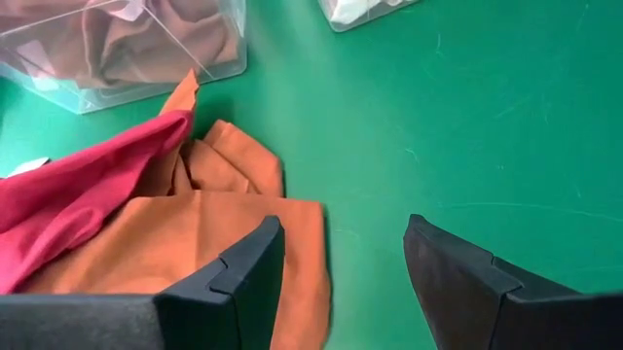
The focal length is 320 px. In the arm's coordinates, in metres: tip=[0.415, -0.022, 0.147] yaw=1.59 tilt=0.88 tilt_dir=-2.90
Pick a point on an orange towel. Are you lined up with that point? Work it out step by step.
Orange towel: at (175, 242)
Spot straight below the gripper: (377, 293)
Offset right in the picture ≈ -0.120 m
Offset up in the picture ≈ 0.025 m
Picture right, in the arm's axes = (cos(yaw), sin(yaw)) = (cos(1.59), sin(1.59)) = (-0.019, 1.000)
Picture up, in the arm's axes = (-sin(yaw), cos(yaw)) = (-1.000, -0.019)
Move = offset right × picture right + offset up × picture up = -0.120 × (-0.019, 1.000) + 0.025 × (-1.000, -0.019) = (-0.023, -0.120) m
New position = tip + move = (0.415, -0.022) + (-0.023, -0.120) = (0.392, -0.142) m
Distance to move = √((-0.023)² + (-0.120)²) = 0.122 m
Lined up (within 0.02 m)? 0.122 ≥ 0.02, so no
